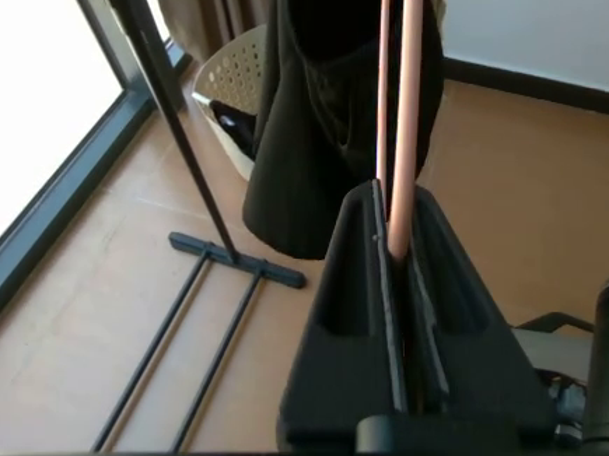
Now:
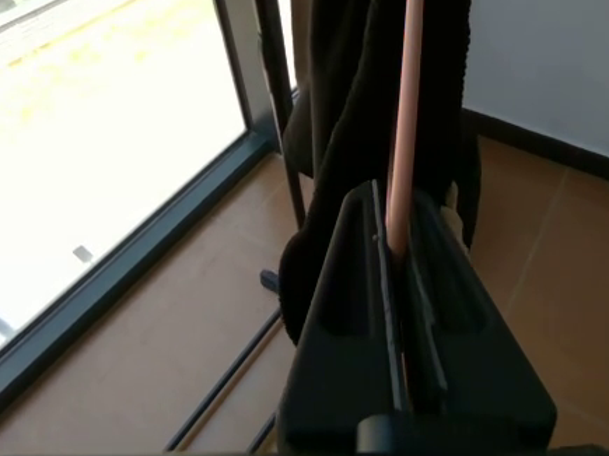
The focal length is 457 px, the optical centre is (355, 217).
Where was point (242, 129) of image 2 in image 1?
[119, 90]
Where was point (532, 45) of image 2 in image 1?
out of view
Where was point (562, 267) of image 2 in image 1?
[459, 176]
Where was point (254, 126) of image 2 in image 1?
[130, 85]
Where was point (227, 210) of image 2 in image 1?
[118, 179]
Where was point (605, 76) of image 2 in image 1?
out of view
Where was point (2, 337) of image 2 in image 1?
out of view
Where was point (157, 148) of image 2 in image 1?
[20, 124]
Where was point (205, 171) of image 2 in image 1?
[83, 141]
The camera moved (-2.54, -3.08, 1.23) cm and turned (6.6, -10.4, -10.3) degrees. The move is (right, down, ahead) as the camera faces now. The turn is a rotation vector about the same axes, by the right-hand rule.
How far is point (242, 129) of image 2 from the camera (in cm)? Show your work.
Match in image 1: (119, 90)
Lens distortion: small
Without the rotation = (119, 90) rotated by (-6.6, 10.4, 10.3) degrees = (239, 122)
Disparity in y = 122 - 129 = -7 px, too small to triangulate
Depth by eye ≈ 169.7 cm
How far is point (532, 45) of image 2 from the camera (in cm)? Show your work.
Match in image 1: out of view, so can't triangulate
Depth by eye ≈ 129.2 cm
